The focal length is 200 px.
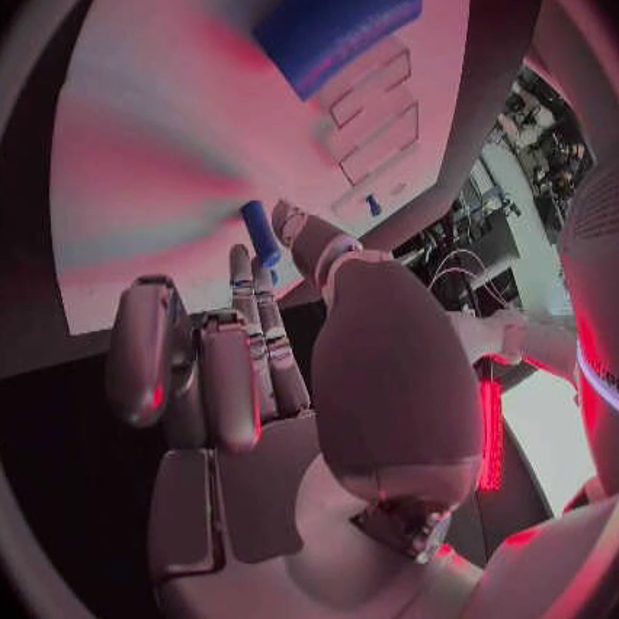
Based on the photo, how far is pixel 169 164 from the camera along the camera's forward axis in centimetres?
7.9

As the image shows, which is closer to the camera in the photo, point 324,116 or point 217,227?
point 324,116

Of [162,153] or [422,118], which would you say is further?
[422,118]

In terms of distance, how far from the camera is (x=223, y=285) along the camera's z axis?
0.244 metres

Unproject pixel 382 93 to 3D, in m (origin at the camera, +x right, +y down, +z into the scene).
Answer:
(0.044, -0.104, 0.085)

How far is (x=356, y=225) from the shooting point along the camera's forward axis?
0.286 meters

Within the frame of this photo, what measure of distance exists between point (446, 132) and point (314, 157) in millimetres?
176

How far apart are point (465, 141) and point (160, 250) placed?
1.279 ft

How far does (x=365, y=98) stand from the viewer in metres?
0.086

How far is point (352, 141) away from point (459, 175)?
0.367 metres

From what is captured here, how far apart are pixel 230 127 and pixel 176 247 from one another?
0.093 metres

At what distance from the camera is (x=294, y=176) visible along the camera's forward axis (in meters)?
0.141

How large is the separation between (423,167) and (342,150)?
175mm

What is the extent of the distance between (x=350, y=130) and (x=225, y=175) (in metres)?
0.084

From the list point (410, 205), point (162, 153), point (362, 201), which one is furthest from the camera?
point (410, 205)

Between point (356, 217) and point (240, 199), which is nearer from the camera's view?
point (240, 199)

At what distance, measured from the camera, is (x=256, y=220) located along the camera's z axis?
129 mm

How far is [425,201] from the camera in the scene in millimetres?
348

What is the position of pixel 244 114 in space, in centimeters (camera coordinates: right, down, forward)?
(-3.5, -8.2, 8.0)

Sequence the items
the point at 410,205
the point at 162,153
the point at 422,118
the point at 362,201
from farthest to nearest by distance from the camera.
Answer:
the point at 410,205 > the point at 362,201 > the point at 422,118 > the point at 162,153

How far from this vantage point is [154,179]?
0.262 feet

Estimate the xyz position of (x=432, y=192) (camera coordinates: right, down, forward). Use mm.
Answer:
(248, -189, 321)

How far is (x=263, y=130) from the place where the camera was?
0.094 metres
